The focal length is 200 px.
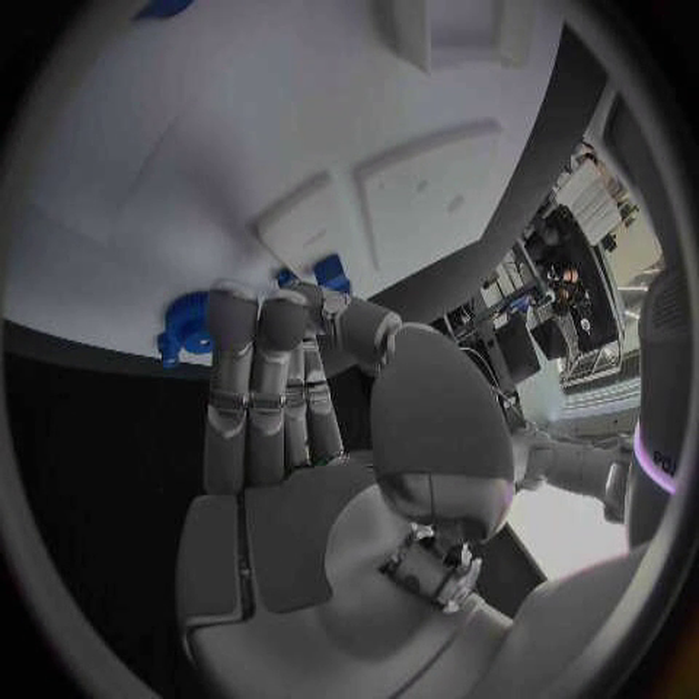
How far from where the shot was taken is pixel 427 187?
11.0 centimetres

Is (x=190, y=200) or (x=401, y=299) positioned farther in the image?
(x=401, y=299)

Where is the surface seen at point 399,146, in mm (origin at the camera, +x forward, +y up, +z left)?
(86, 92, -33)

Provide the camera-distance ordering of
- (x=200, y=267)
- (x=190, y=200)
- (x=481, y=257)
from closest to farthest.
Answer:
(x=190, y=200)
(x=200, y=267)
(x=481, y=257)

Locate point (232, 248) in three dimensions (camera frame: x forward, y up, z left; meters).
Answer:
(0.102, 0.049, 0.067)

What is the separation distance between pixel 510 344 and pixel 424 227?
1104 mm

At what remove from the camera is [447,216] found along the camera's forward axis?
0.475ft

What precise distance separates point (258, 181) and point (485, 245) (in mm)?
322

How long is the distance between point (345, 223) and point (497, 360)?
3.706 ft

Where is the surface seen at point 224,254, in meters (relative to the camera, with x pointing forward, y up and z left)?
(0.103, 0.047, 0.073)

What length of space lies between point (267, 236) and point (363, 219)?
66 millimetres

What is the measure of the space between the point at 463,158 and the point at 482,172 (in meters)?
0.033

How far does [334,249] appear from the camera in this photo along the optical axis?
136mm

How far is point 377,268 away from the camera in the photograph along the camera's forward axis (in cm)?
18.6

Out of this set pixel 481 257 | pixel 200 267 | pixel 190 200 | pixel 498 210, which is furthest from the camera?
pixel 481 257

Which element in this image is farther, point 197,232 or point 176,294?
point 176,294

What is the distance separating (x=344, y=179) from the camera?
95 millimetres

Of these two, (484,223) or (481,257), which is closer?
(484,223)

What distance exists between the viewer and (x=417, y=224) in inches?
5.67

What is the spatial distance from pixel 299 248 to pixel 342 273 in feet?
0.108

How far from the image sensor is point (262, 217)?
0.095 metres

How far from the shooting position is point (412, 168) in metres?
0.094

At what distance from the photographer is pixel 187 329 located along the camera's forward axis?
4.60 inches
